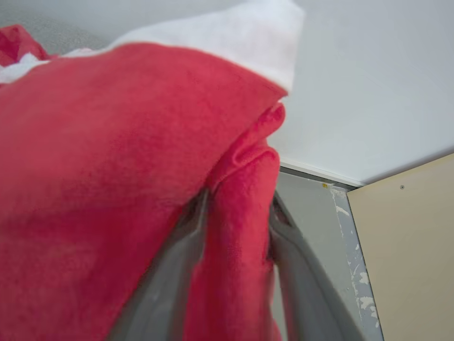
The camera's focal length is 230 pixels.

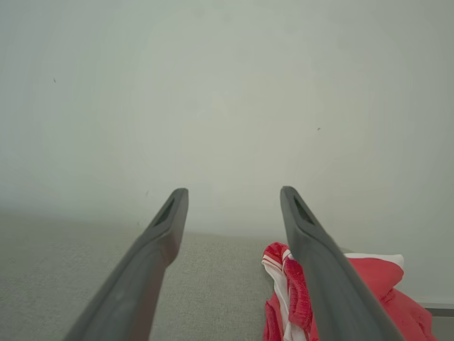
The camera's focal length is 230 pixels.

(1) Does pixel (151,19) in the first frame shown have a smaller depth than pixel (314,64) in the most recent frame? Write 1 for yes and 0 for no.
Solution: 1
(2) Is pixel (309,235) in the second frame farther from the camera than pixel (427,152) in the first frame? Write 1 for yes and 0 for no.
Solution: 0
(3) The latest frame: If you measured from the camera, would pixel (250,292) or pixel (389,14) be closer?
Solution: pixel (250,292)
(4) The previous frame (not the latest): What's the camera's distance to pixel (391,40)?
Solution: 13.7 inches
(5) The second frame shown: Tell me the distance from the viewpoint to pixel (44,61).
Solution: 20.4 inches
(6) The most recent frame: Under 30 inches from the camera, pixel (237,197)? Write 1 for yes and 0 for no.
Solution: 1
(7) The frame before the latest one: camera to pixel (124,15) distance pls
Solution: 12.2 inches
